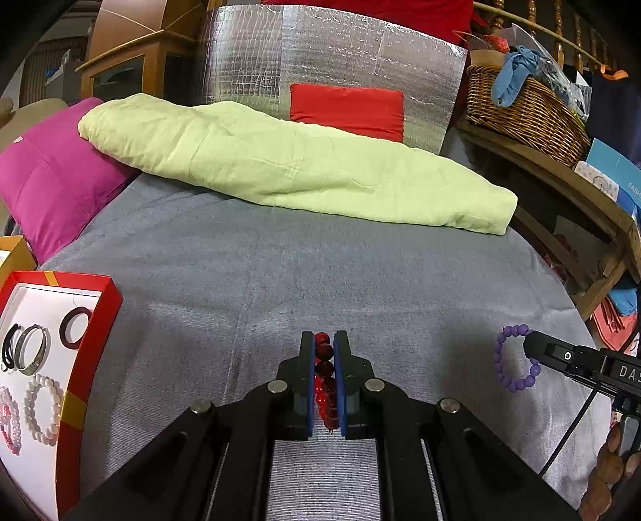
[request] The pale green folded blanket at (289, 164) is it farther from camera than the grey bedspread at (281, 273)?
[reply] Yes
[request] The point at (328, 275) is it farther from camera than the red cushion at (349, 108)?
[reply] No
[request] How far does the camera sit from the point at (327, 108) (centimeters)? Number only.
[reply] 70.4
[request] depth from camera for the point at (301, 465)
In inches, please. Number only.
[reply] 4.8
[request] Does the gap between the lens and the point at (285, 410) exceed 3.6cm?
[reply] Yes
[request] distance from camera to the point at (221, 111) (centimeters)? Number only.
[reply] 47.2
